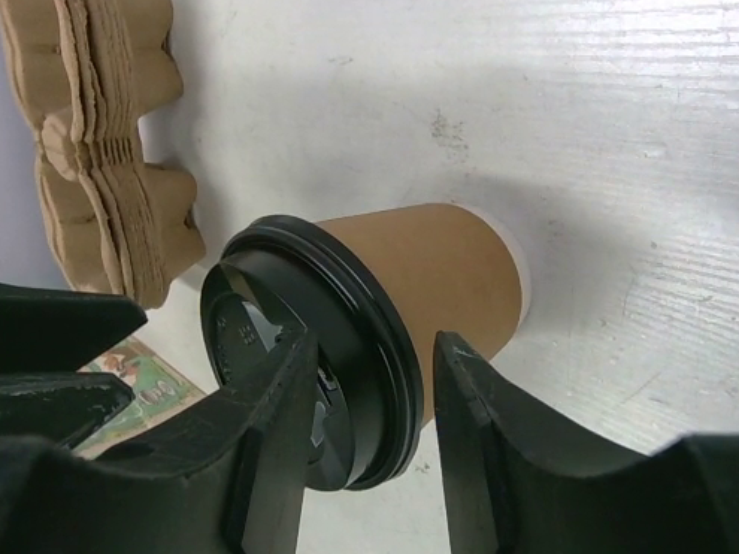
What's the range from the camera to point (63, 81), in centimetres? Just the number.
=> 36.5
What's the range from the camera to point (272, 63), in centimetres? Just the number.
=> 29.6
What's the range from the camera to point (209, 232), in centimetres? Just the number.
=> 39.4
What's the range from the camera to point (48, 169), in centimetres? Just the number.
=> 37.7
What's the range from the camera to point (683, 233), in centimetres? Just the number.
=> 17.9
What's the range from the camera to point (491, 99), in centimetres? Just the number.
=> 21.3
